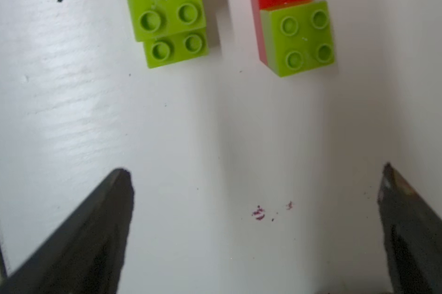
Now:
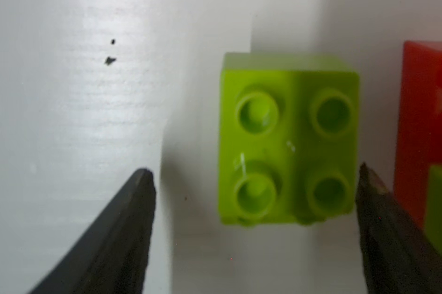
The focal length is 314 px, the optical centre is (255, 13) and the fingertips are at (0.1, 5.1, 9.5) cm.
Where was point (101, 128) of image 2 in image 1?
[64, 43]
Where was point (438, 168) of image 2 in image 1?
[264, 10]
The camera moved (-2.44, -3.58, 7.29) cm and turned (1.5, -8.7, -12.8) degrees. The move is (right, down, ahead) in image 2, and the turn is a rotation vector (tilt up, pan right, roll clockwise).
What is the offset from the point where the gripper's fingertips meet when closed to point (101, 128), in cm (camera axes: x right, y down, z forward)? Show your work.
Match in image 1: (64, 43)
Lens distortion: small
With the camera's turn undone = (64, 43) rotated by (-1.5, 8.7, 12.8) degrees = (121, 14)
Parallax in y = 14 − 128 = -114 px
Pixels from centre = 14 − 13 = 1 px
Depth = (focal length × move down − pixels from centre × move ahead) ÷ parallax = (314 × (-3.58) − 1 × 7.29) ÷ (-114) = (-1124.12 − 7.29) ÷ (-114) = -1131.41 ÷ (-114) = 9.9 cm
Right of the camera ≈ -4.9 cm
Down from the camera ≈ 3.4 cm
From the fingertips = (right, down, depth) − fingertips = (-4.9, 3.4, 9.9) − (0.1, 5.1, 9.5) = (-5.0, -1.7, 0.4) cm
Between the fingers? maybe
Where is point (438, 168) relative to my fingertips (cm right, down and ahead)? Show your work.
Match in image 1: (264, 10)
Lens distortion: small
With the camera's turn undone = (264, 10) rotated by (-1.5, 8.7, 12.8) degrees = (311, 26)
Parallax in y = 26 − 168 = -142 px
Pixels from centre = 26 − 13 = 13 px
Depth = (focal length × move down − pixels from centre × move ahead) ÷ parallax = (314 × (-3.58) − 13 × 7.29) ÷ (-142) = (-1124.12 − 94.77) ÷ (-142) = -1218.89 ÷ (-142) = 8.6 cm
Right of the camera ≈ 5.0 cm
Down from the camera ≈ 4.0 cm
From the fingertips = (right, down, depth) − fingertips = (5.0, 4.0, 8.6) − (0.1, 5.1, 9.5) = (4.9, -1.1, -0.9) cm
Between the fingers? maybe
